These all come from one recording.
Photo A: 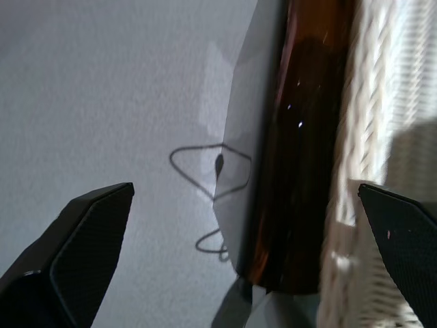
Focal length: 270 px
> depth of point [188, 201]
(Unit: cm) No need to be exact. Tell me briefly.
The z-distance from the camera to point [188, 201] is 56 cm.
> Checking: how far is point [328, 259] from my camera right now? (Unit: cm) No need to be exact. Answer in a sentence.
From the viewpoint of this photo, point [328, 259] is 13 cm away.
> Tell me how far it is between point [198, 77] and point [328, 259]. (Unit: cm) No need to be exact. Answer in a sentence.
Point [328, 259] lies at a distance from point [198, 77] of about 49 cm.
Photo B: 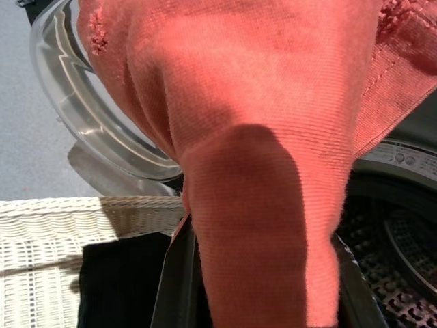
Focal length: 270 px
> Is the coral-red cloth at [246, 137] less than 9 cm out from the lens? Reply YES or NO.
YES.
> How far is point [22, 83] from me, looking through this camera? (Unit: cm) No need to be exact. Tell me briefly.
Point [22, 83] sits 76 cm from the camera.
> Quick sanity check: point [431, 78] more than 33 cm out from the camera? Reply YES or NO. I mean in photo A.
NO.
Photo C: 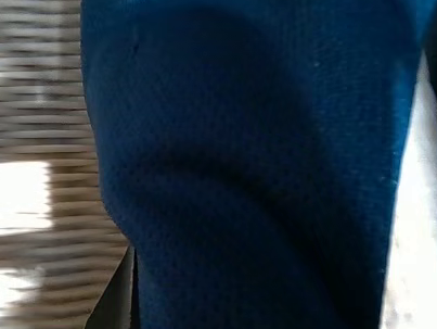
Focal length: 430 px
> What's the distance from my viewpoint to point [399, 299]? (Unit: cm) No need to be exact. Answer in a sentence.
From where the picture was taken, point [399, 299] is about 17 cm away.
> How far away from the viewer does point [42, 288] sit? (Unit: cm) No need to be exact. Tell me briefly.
The z-distance from the camera to point [42, 288] is 13 cm.
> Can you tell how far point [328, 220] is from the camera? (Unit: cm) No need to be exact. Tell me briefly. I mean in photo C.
The distance between the lens and point [328, 220] is 8 cm.
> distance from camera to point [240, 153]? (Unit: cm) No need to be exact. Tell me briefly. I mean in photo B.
From the lens, point [240, 153] is about 6 cm away.
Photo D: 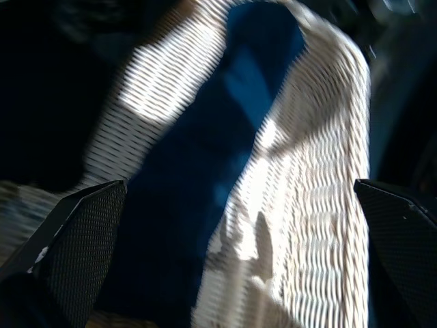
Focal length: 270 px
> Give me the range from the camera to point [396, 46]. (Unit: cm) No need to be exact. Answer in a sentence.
From the viewpoint of this photo, point [396, 46] is 24 cm away.
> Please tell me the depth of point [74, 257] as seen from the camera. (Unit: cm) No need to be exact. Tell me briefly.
The range from the camera to point [74, 257] is 7 cm.
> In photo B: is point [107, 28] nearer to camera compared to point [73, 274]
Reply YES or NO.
YES.
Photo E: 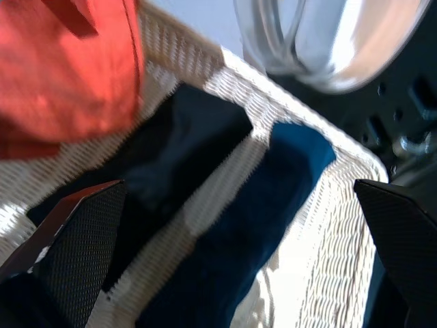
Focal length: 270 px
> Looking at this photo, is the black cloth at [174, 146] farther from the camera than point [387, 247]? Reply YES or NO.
YES.
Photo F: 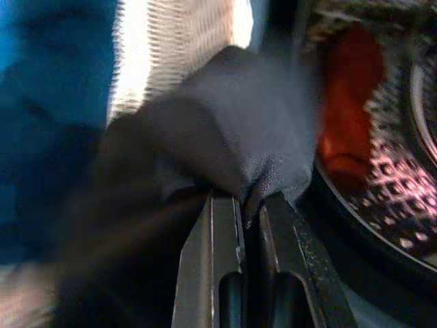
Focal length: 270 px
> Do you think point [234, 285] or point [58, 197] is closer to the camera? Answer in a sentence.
Point [234, 285] and point [58, 197] differ in depth, and the closer of them is point [234, 285].
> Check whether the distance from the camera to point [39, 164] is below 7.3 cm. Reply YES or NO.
NO.
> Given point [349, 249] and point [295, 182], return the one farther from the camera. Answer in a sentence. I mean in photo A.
Of point [349, 249] and point [295, 182], the one farther from the camera is point [295, 182].
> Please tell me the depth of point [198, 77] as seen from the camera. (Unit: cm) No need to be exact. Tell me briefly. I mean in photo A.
Point [198, 77] lies at roughly 56 cm from the camera.
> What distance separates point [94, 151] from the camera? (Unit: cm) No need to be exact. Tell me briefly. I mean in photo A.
The distance from the camera to point [94, 151] is 58 cm.
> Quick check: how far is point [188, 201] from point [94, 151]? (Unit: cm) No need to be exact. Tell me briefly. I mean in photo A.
Point [188, 201] and point [94, 151] sit about 23 cm from each other.
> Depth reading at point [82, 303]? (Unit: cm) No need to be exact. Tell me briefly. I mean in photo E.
The range from the camera to point [82, 303] is 7 cm.
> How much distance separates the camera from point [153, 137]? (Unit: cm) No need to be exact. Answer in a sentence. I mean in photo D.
Relative to the camera, point [153, 137] sits at a depth of 23 cm.
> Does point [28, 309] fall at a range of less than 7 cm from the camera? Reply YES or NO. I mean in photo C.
NO.
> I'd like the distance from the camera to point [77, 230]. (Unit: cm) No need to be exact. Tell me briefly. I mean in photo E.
The range from the camera to point [77, 230] is 7 cm.
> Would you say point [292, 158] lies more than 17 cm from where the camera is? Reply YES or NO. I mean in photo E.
YES.
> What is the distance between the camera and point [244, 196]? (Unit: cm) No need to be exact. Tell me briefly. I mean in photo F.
Looking through the camera, point [244, 196] is about 9 cm away.
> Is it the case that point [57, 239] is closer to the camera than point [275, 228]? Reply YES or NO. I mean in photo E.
YES.
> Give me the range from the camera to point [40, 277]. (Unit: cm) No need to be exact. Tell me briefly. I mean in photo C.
The distance between the lens and point [40, 277] is 13 cm.
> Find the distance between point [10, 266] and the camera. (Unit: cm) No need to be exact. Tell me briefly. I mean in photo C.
The scene depth at point [10, 266] is 13 cm.
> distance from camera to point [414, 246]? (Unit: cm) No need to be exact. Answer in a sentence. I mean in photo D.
The distance from the camera to point [414, 246] comes out to 7 cm.
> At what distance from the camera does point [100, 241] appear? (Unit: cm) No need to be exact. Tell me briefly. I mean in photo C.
Point [100, 241] lies at roughly 14 cm from the camera.
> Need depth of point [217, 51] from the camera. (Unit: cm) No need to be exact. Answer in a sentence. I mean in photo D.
The estimated depth of point [217, 51] from the camera is 26 cm.
